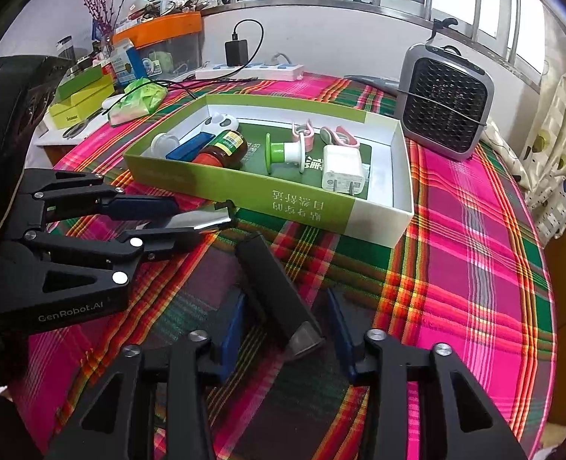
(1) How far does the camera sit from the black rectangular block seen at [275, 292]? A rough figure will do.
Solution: 4 inches
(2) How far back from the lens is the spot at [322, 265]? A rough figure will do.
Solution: 5 inches
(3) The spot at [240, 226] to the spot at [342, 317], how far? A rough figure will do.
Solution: 4 inches
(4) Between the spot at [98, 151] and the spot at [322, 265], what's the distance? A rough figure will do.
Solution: 14 inches
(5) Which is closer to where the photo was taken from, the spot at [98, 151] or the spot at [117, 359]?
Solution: The spot at [117, 359]
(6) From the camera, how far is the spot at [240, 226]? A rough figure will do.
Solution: 6 inches
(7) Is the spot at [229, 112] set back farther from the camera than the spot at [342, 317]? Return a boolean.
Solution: True
